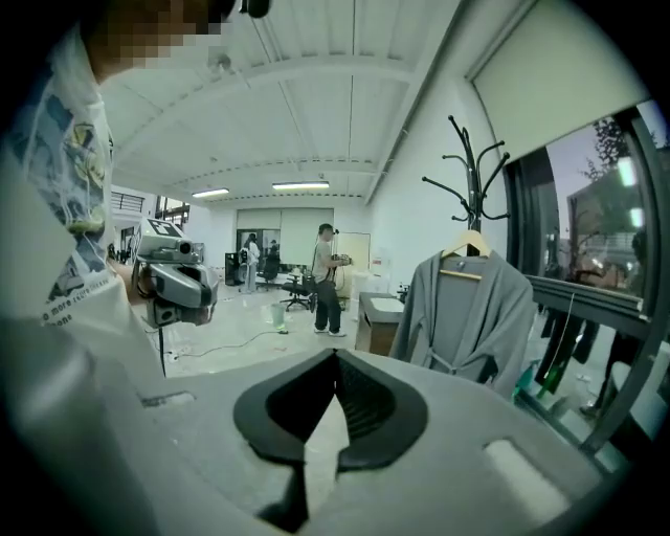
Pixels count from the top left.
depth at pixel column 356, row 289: 257 centimeters
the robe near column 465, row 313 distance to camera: 41 centimeters
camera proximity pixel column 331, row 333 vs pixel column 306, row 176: pixel column 331, row 333
